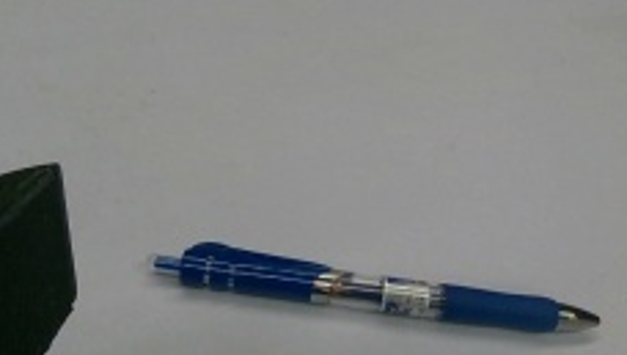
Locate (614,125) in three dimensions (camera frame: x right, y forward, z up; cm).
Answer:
(14.7, 29.0, 2.6)

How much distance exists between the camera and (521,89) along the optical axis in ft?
0.99

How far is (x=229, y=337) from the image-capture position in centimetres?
19.0

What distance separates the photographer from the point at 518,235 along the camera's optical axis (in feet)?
0.77

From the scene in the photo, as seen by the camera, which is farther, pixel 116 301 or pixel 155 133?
pixel 155 133

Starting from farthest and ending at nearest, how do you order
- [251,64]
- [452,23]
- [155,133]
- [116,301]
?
[452,23] > [251,64] > [155,133] > [116,301]

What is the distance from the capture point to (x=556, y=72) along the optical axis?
1.033 feet

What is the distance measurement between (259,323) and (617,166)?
0.589 feet

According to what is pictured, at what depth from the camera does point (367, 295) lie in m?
0.20

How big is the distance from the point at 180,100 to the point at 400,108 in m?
0.10

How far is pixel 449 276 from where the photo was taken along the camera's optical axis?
8.50 inches

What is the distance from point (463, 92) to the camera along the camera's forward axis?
292 mm

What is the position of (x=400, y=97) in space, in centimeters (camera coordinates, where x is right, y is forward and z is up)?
(4.1, 28.4, 3.8)

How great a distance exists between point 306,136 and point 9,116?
12.2 centimetres

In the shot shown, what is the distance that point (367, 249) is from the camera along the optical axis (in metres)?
0.22

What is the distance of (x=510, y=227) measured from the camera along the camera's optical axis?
236 mm

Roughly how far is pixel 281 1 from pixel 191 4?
49 mm

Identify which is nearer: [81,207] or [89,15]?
[81,207]

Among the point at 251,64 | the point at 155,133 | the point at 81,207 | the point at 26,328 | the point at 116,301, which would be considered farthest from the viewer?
the point at 251,64

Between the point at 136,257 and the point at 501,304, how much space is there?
12.6cm

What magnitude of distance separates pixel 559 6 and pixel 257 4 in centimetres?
18.6

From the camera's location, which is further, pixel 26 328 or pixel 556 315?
pixel 556 315

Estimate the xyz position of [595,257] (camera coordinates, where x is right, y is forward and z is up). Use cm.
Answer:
(10.9, 23.0, -3.1)
